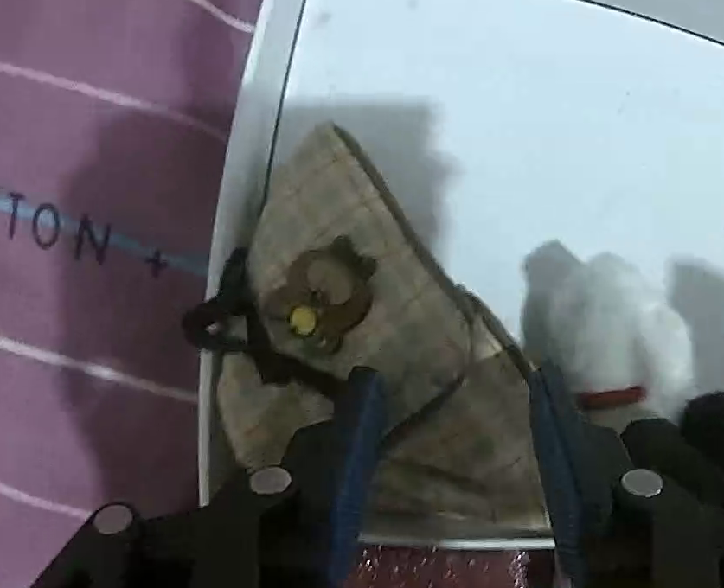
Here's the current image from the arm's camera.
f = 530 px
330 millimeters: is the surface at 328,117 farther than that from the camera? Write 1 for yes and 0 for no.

0

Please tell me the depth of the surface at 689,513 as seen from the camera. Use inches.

2.6 inches.

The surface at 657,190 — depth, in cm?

17.0 centimeters.

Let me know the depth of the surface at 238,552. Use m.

0.069 meters.

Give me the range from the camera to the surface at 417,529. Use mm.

137 millimeters.

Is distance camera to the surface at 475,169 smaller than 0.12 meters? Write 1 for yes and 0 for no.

0

